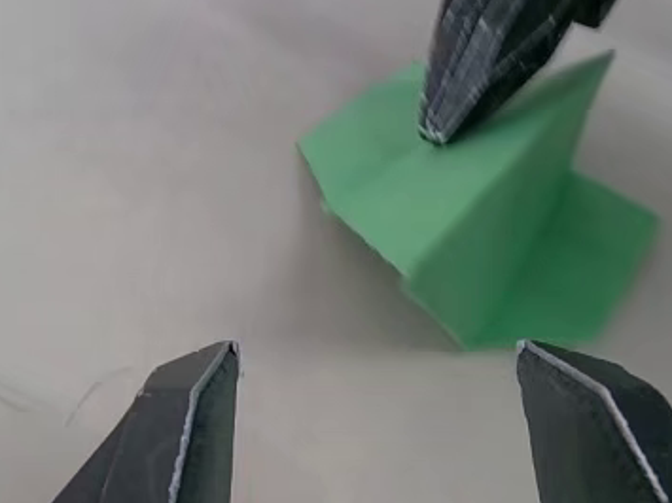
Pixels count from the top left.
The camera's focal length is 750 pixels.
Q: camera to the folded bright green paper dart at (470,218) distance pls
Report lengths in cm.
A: Seen from the camera, the folded bright green paper dart at (470,218) lies at a depth of 18 centimeters.
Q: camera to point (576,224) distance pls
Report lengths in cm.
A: Seen from the camera, point (576,224) lies at a depth of 24 centimeters.
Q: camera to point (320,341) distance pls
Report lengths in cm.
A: Seen from the camera, point (320,341) lies at a depth of 18 centimeters.
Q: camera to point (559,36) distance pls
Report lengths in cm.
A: Seen from the camera, point (559,36) lies at a depth of 20 centimeters.
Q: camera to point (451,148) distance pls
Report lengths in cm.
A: Seen from the camera, point (451,148) lies at a depth of 20 centimeters.
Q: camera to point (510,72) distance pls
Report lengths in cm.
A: Seen from the camera, point (510,72) lies at a depth of 19 centimeters.
